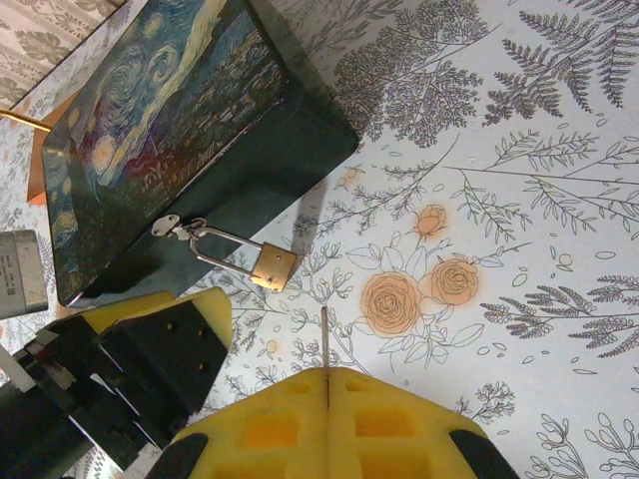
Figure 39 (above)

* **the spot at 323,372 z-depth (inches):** 3.4
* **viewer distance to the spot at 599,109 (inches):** 7.8
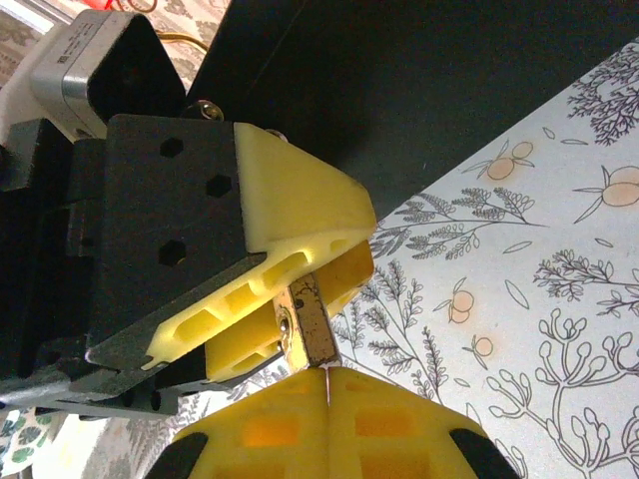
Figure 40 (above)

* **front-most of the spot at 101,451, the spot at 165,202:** spot at 165,202
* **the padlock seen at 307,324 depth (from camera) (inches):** 3.7
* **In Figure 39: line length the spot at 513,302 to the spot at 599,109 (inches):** 4.3
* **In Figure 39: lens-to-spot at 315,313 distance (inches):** 10.6
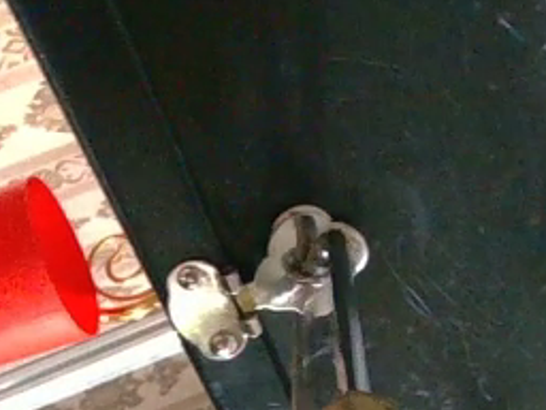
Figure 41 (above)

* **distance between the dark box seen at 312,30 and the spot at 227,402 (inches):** 3.0
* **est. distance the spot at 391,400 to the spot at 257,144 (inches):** 2.7
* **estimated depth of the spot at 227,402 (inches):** 6.6
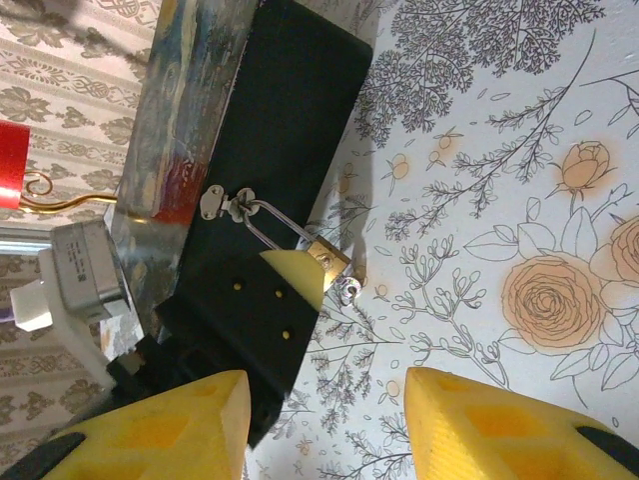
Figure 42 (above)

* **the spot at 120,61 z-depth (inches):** 20.4
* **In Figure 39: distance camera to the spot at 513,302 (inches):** 8.1
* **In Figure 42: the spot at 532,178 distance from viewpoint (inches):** 6.7
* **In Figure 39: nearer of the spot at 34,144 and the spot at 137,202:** spot at 137,202
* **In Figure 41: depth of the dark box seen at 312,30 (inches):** 5.6
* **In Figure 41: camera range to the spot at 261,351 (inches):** 6.5
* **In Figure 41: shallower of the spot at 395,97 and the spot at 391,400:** spot at 395,97
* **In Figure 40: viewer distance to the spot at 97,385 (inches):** 3.2
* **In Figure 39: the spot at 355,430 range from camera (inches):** 2.6
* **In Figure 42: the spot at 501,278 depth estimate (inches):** 7.0
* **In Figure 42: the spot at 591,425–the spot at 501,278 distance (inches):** 4.7
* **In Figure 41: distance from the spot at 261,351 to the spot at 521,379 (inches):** 2.5
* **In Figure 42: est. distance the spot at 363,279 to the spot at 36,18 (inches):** 19.6
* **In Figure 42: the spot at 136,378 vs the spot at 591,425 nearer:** spot at 591,425
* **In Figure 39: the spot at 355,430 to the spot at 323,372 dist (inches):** 0.9
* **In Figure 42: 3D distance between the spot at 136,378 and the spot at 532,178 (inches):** 7.2
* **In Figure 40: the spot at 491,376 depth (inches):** 5.5
